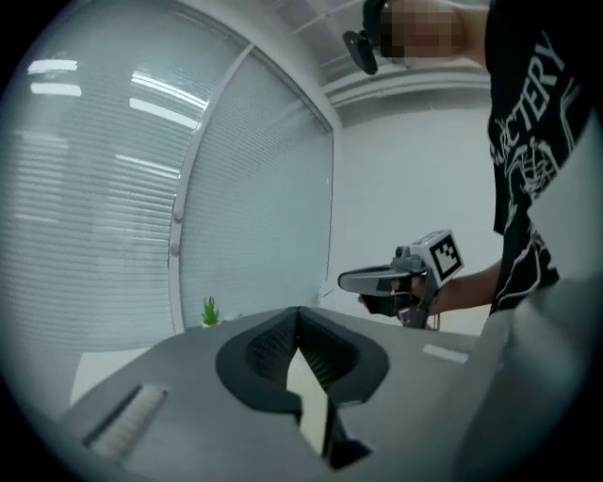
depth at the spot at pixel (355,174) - 1.100 m
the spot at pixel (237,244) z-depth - 0.603 m
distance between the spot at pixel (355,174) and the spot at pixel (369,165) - 0.147 m
